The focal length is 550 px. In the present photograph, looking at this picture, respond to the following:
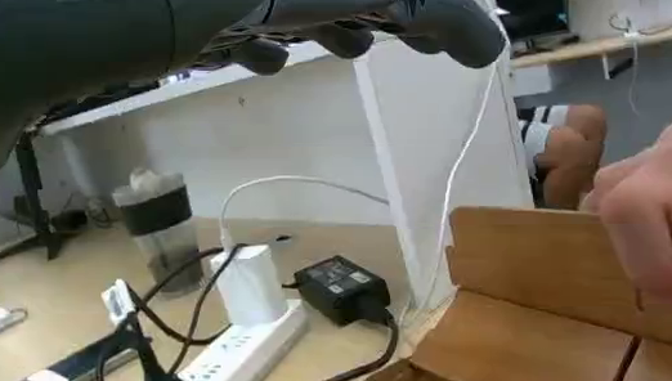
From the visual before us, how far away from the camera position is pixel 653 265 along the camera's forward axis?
0.688ft

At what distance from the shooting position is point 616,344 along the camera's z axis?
0.792 ft

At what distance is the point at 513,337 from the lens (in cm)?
27.1

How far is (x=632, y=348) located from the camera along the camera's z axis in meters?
0.239

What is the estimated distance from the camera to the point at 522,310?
282 millimetres

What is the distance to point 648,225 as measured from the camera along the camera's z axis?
207 mm

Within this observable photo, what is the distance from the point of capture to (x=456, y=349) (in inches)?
11.07

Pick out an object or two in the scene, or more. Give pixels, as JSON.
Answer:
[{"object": "power strip", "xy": [213, 373]}]

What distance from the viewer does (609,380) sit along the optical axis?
229 millimetres
